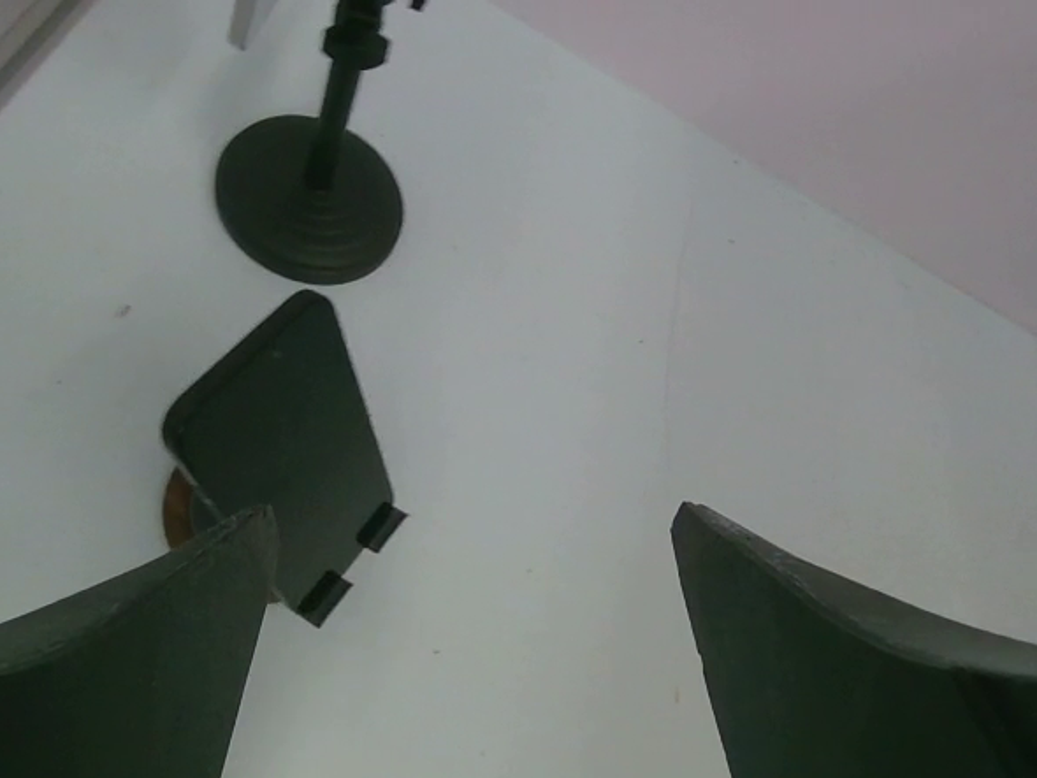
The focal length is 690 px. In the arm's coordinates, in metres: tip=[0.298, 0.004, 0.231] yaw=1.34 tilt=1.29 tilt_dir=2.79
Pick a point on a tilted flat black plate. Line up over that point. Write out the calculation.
Tilted flat black plate: pixel (278, 431)
Going straight down, the gripper lands at: (321, 610)
Error right in the picture: about -0.034 m
Error up in the picture: about 0.049 m
Picture right, in the arm's axes = (cos(yaw), sin(yaw)) = (cos(1.34), sin(1.34)) = (0.229, 0.973)
Picture up, in the arm's axes = (-sin(yaw), cos(yaw)) = (-0.973, 0.229)
Move = error right * picture right + error up * picture up = -0.034 * (0.229, 0.973) + 0.049 * (-0.973, 0.229) = (-0.055, -0.022) m
New position = tip + move = (0.298, 0.004) + (-0.055, -0.022) = (0.243, -0.018) m
Distance to move = sqrt((-0.055)^2 + (-0.022)^2) = 0.059 m
Lined up to begin with (within 0.02 m)? 0.059 >= 0.02, so no
